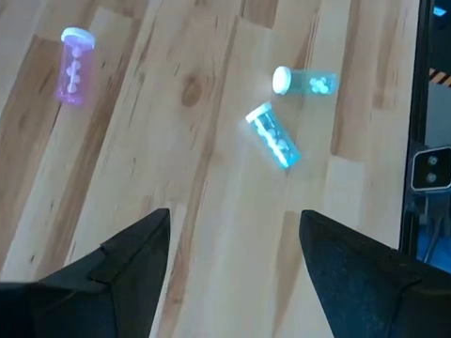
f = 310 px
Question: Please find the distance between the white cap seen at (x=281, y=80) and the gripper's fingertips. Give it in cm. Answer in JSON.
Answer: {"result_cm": 23.3}

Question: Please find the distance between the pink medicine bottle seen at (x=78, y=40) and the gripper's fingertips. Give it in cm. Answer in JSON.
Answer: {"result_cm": 24.5}

